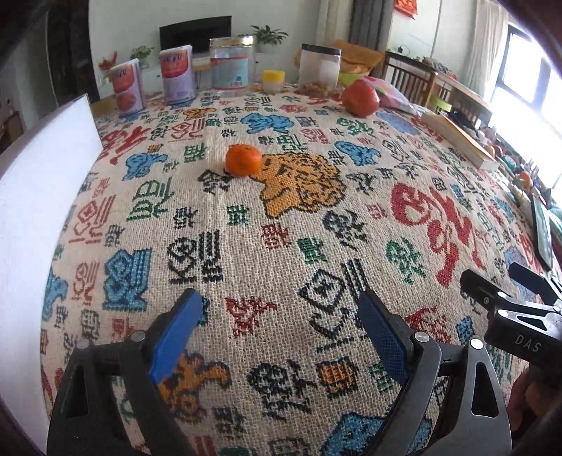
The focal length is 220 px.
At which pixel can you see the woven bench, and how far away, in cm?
(299, 246), 15.2 cm

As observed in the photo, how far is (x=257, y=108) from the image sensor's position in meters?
0.31

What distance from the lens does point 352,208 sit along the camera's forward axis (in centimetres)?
17.9

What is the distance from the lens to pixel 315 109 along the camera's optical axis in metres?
0.32

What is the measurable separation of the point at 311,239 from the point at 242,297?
0.210 ft

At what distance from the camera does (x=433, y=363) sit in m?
0.05

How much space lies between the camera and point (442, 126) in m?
0.35

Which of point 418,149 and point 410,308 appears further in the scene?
point 418,149

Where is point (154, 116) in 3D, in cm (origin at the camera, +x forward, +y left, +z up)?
(30.4, 22.4, 21.0)

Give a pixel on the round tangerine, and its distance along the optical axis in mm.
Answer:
(243, 160), 181 mm

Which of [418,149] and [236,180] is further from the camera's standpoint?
[418,149]

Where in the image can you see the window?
(527, 81)

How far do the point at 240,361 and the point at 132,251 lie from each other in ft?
0.37

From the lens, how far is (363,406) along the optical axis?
8.5cm

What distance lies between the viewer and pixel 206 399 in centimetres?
8.6

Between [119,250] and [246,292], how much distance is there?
0.11m

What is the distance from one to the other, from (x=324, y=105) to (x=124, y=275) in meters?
0.40

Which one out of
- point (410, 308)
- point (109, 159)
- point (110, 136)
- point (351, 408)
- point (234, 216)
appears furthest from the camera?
point (110, 136)

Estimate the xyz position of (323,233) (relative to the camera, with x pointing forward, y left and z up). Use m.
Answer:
(0.159, -0.034, -0.001)

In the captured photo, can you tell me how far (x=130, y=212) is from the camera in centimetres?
16.2
